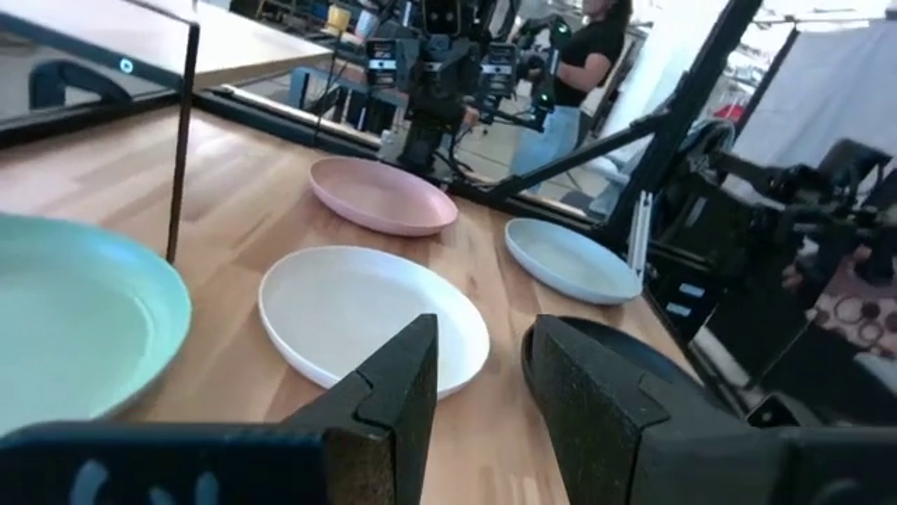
The mint green plate near x=70, y=316 would vanish from the frame earliest under a pan in which direction, right or left?
right

If air were blown at the mint green plate near x=70, y=316 from the outside inward toward the photo's middle, which way would the mint green plate near x=70, y=316 be pushed, left or right?
right

